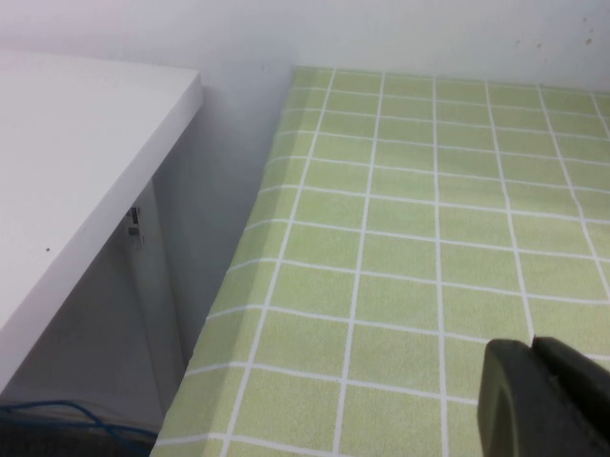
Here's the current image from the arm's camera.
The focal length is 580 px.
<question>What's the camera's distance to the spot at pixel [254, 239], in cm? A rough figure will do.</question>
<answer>36 cm</answer>
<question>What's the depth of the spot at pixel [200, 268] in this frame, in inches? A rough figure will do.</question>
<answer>30 in</answer>
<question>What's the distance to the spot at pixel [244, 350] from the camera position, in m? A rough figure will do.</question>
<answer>0.29 m</answer>
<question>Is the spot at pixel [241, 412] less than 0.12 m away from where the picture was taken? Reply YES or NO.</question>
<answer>NO</answer>
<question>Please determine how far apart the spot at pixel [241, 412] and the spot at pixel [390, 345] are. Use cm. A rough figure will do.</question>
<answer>8 cm</answer>
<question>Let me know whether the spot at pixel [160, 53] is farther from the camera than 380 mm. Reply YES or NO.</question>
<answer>YES</answer>
